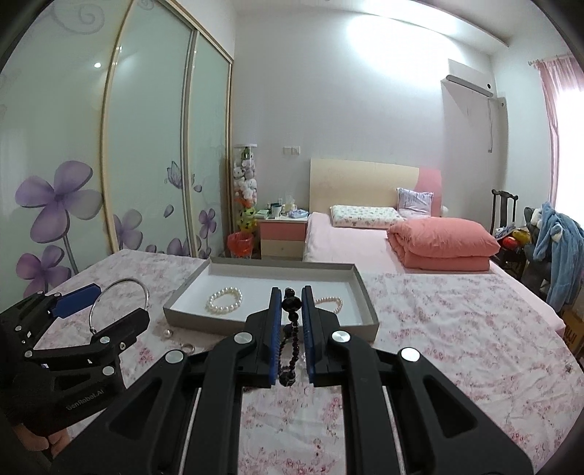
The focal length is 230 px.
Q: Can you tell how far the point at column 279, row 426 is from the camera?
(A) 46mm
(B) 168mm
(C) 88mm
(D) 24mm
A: (B)
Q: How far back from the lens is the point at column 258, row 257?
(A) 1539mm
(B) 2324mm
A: (B)
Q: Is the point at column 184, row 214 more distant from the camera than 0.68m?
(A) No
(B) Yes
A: (B)
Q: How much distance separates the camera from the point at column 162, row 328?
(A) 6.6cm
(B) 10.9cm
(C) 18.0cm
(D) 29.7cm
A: (D)
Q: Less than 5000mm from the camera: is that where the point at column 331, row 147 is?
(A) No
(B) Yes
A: (B)
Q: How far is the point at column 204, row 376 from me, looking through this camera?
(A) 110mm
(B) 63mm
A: (B)
